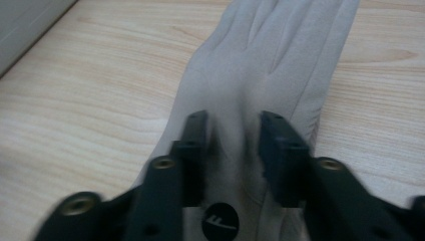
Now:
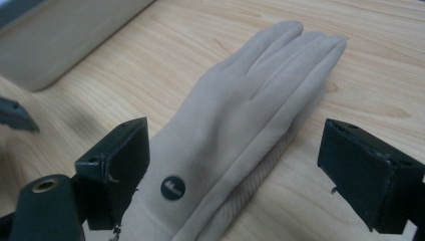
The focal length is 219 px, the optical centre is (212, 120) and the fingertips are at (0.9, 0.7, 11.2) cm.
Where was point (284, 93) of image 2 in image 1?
[313, 52]
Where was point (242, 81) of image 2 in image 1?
[249, 54]
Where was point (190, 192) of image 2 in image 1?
[245, 218]
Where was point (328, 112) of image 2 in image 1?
[338, 72]
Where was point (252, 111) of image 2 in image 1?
[278, 86]
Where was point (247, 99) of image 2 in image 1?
[265, 74]
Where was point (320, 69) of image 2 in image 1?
[345, 12]
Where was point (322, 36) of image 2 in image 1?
out of view
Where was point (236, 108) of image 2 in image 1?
[256, 89]
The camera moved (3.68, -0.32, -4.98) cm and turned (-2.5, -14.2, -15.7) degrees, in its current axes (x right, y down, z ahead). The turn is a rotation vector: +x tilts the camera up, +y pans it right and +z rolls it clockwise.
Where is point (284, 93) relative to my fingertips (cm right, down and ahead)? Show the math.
In image 1: (313, 52)
Lens distortion: small
Corrected for the turn = (313, 52) rotated by (2.5, 14.2, 15.7) degrees = (411, 72)
Shift in x = 411 - 284 = 127 px
Pixels from centre = 411 - 212 = 199 px
Depth = (focal length * move right - pixels from centre * move ahead) / shift = (219 * 3.68 - 199 * (-4.98)) / 127 = (805.92 - (-991.02)) / 127 = 1796.94 / 127 = 14.1 cm
Right of the camera = (x - centre x) * depth / focal length = (284 - 212) * 14.1 / 219 = 4.6 cm
Down from the camera = (y - centre y) * depth / focal length = (93 - 120) * 14.1 / 219 = -1.7 cm
From the fingertips = (right, down, depth) - fingertips = (4.6, -1.7, 14.1) - (0.9, 0.7, 11.2) = (3.7, -2.4, 2.9) cm
Between the fingers? no
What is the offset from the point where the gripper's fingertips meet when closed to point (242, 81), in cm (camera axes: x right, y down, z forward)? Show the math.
In image 1: (249, 54)
Lens distortion: small
Corrected for the turn = (249, 54) rotated by (2.5, 14.2, 15.7) degrees = (329, 59)
Shift in x = 329 - 242 = 87 px
Pixels from centre = 329 - 212 = 117 px
Depth = (focal length * move right - pixels from centre * move ahead) / shift = (219 * 3.68 - 117 * (-4.98)) / 87 = (805.92 - (-582.66)) / 87 = 1388.58 / 87 = 16.0 cm
Right of the camera = (x - centre x) * depth / focal length = (242 - 212) * 16.0 / 219 = 2.2 cm
Down from the camera = (y - centre y) * depth / focal length = (81 - 120) * 16.0 / 219 = -2.8 cm
From the fingertips = (right, down, depth) - fingertips = (2.2, -2.8, 16.0) - (0.9, 0.7, 11.2) = (1.3, -3.5, 4.8) cm
Between the fingers? no
